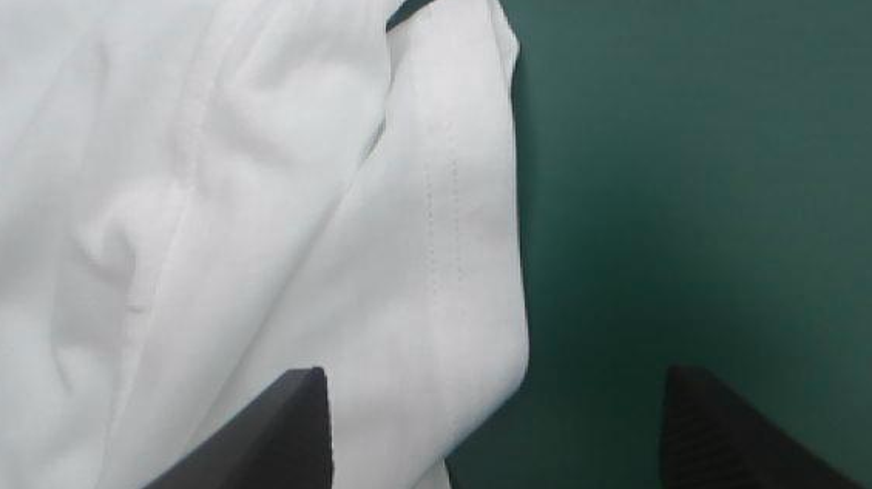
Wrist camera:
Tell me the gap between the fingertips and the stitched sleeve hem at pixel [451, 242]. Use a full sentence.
The stitched sleeve hem at pixel [451, 242] is located 0.064 m from the end effector's fingertips.
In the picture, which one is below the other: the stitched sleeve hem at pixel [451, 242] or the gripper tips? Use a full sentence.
In the picture, the gripper tips are below the stitched sleeve hem at pixel [451, 242].
